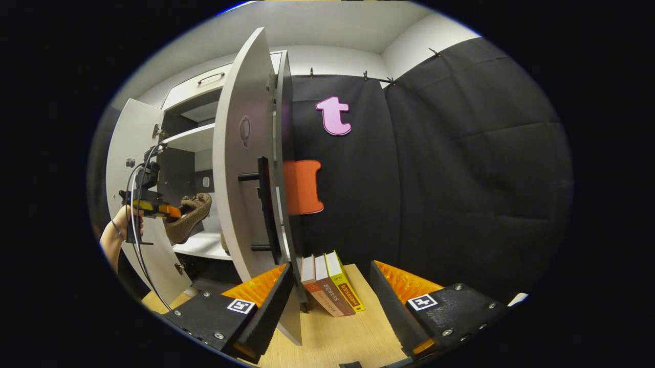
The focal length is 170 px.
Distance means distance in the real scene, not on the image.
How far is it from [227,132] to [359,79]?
1237 mm

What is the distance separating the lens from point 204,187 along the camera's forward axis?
667mm

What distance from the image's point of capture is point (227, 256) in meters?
0.410

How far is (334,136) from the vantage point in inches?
37.00

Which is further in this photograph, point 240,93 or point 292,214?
point 292,214

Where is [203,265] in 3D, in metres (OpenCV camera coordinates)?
(-0.652, 0.465, 0.582)

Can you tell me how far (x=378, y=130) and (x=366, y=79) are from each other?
0.527m

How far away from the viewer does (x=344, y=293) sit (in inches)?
17.74

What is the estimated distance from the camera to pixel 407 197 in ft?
3.184

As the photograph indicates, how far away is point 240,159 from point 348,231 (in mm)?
882

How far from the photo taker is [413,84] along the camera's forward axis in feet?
2.543

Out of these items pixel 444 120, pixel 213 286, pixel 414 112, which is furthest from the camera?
pixel 414 112

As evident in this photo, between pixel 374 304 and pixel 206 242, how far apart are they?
0.769m

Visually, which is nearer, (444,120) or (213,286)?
(213,286)

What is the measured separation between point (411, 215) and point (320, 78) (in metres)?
1.237

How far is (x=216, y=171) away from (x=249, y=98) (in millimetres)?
161

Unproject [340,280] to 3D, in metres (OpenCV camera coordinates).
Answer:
(0.039, 0.335, 0.442)

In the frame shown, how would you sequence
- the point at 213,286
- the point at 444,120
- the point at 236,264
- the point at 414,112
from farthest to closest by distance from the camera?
the point at 414,112 > the point at 444,120 > the point at 213,286 > the point at 236,264

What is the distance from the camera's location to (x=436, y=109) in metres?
0.665

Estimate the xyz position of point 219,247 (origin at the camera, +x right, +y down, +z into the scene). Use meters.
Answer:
(-0.403, 0.252, 0.479)

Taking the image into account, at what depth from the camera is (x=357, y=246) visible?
38.34 inches

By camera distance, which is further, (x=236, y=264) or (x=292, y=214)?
(x=292, y=214)

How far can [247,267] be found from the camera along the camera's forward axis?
0.160 metres
